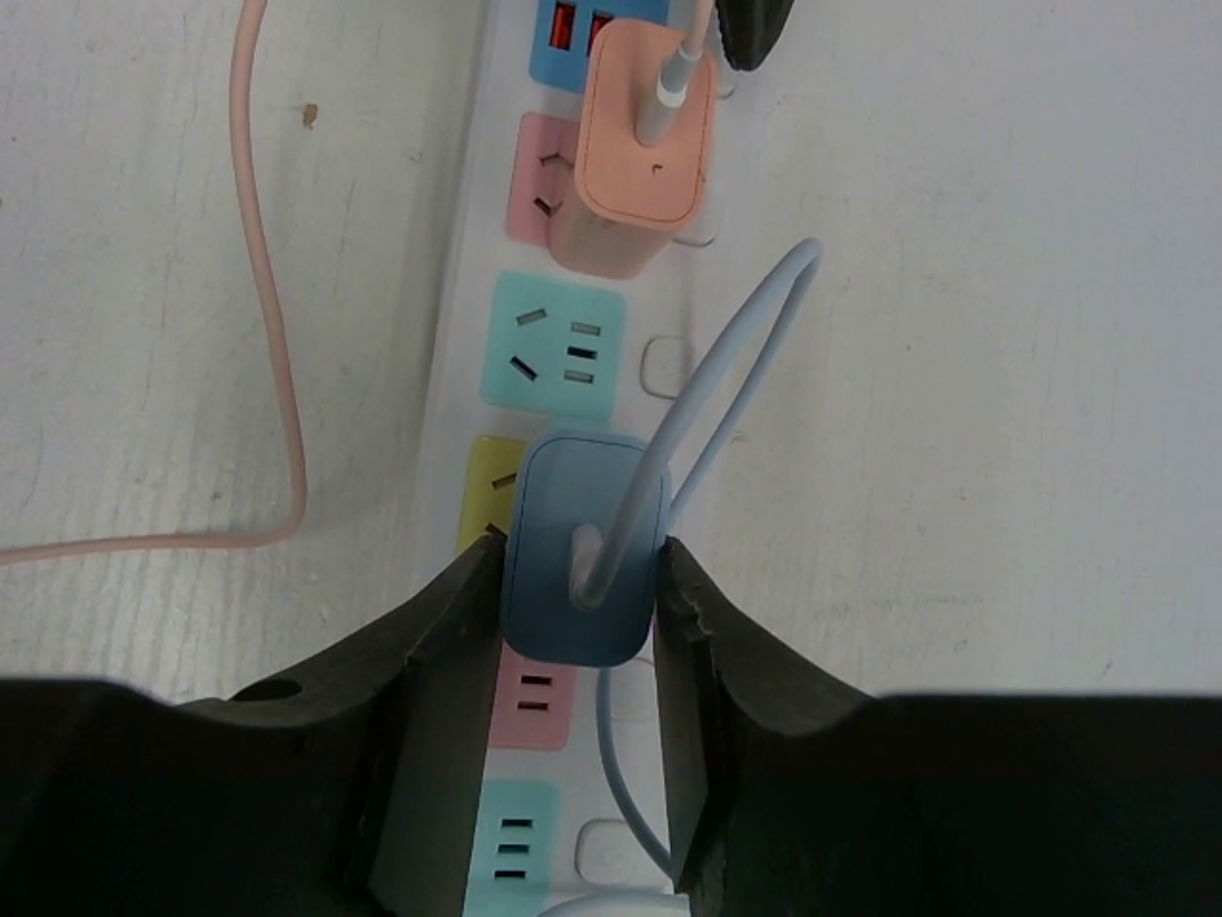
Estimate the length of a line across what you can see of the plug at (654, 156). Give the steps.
Real size ≈ 2.6 cm
Endpoints: (578, 138), (704, 169)
Apparent size = √((704 − 578)² + (169 − 138)²) = 130 px
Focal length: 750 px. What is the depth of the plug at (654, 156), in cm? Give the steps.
Depth = focal length × real size ÷ apparent size = 750 × 2.6 ÷ 130 = 15.0 cm
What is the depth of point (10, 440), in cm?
18.4
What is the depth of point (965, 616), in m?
0.251
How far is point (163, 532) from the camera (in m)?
0.192
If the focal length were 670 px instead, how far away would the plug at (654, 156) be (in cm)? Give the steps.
Depth = focal length × real size ÷ apparent size = 670 × 2.6 ÷ 130 = 13.4 cm
